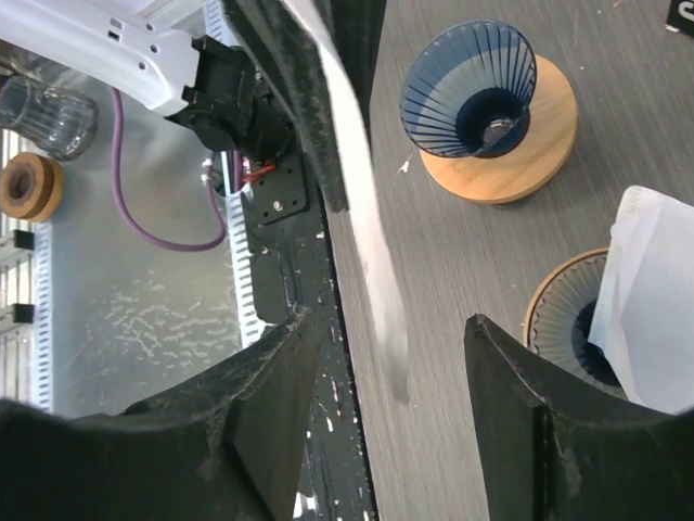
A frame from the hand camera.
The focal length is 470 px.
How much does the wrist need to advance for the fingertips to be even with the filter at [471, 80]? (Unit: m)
~0.248 meters.
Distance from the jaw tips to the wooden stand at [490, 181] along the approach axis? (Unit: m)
~0.188 meters.
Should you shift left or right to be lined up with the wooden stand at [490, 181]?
Right.
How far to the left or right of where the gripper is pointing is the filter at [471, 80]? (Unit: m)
Right by 0.057 meters.
